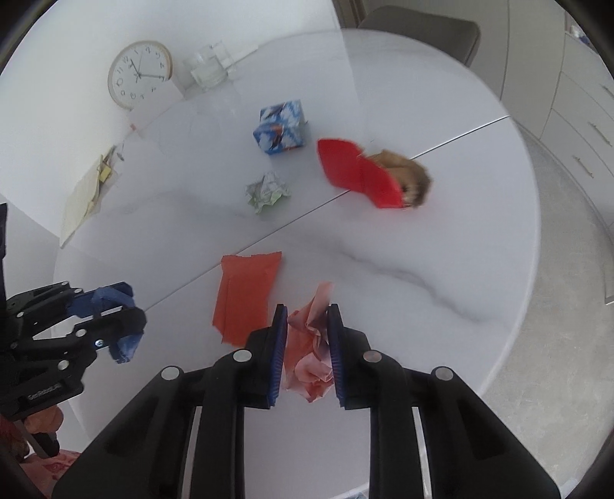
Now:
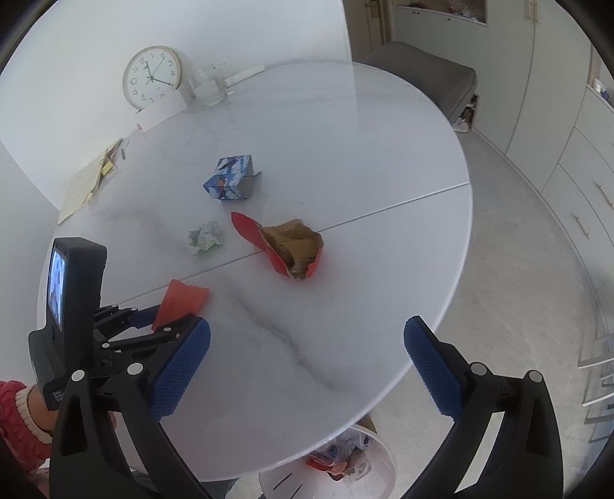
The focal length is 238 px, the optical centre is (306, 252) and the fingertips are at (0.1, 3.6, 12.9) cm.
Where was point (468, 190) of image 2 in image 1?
[509, 123]
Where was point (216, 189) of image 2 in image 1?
[270, 136]
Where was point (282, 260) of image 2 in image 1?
[395, 186]
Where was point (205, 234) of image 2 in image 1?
[269, 184]
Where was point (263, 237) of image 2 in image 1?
[369, 161]
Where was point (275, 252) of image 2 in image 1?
[387, 177]
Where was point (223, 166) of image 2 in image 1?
[269, 115]
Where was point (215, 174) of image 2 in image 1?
[261, 124]
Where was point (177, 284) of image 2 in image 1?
[231, 259]
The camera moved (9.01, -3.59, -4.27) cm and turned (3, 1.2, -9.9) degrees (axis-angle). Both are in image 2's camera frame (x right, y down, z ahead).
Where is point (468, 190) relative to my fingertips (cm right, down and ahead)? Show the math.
Match in image 1: (509, 123)
Lens distortion: too large to triangulate
Depth ≈ 24.5 cm
Right of the camera ≈ 20.8 cm
Down from the camera ≈ -7.9 cm
From the fingertips = (right, down, depth) - fingertips = (20.8, -7.9, 24.5) - (0.1, 3.6, 12.9) = (20.7, -11.5, 11.6) cm
Is that point where the fingertips would close? no
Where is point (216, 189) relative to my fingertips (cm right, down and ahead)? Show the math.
Match in image 1: (270, 136)
Lens distortion: too large to triangulate
Depth ≈ 27.3 cm
Right of the camera ≈ -11.2 cm
Down from the camera ≈ -7.8 cm
From the fingertips = (right, down, depth) - fingertips = (-11.2, -7.8, 27.3) - (0.1, 3.6, 12.9) = (-11.3, -11.4, 14.4) cm
Is that point where the fingertips would close? no
